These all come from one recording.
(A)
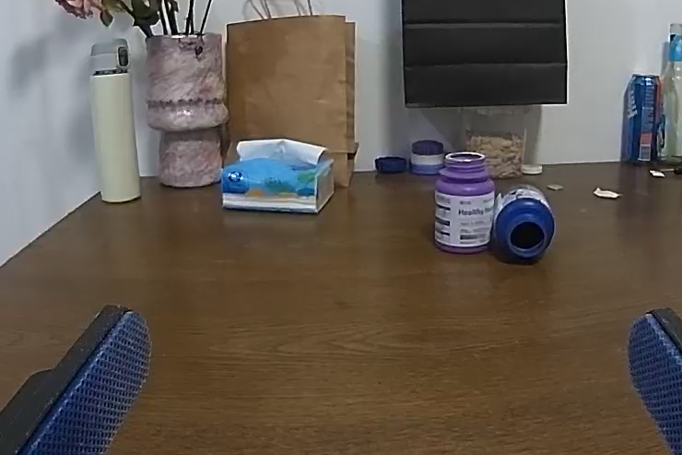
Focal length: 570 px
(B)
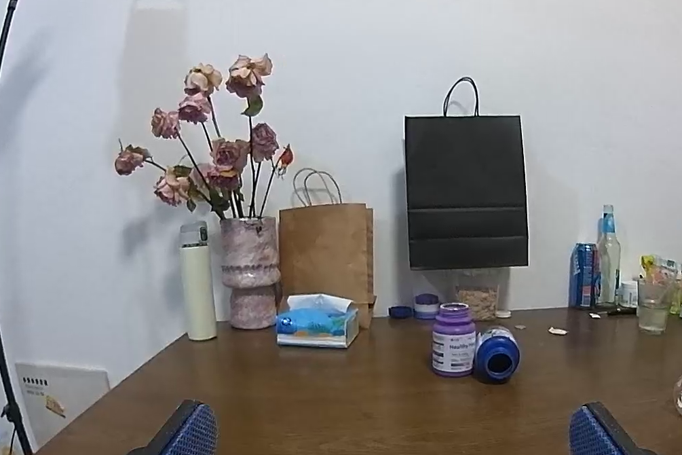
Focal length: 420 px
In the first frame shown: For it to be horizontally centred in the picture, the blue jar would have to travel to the left.
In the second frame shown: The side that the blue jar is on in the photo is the right.
